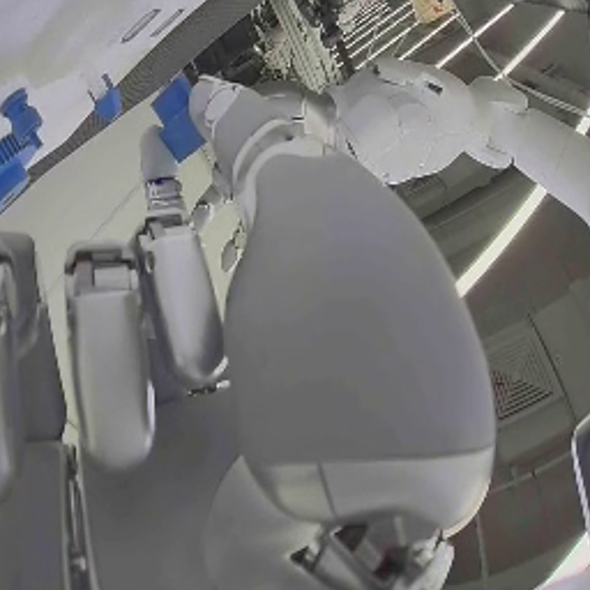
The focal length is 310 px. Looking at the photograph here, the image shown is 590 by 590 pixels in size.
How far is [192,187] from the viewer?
47.70 inches

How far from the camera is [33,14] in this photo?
49mm

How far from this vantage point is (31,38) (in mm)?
57

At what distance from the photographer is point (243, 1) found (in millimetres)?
371

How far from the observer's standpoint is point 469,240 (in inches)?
109.17

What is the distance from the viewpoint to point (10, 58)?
0.186ft
